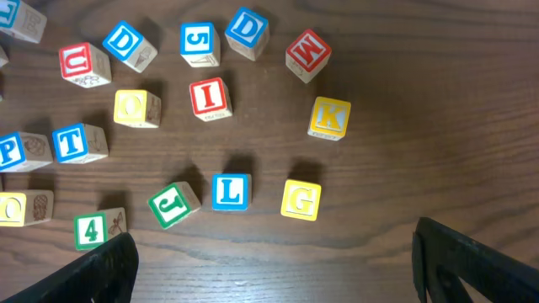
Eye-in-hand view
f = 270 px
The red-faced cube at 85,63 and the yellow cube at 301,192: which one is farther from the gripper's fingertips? red-faced cube
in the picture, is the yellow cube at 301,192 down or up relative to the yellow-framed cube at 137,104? down
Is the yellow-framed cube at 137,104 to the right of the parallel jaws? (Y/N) N
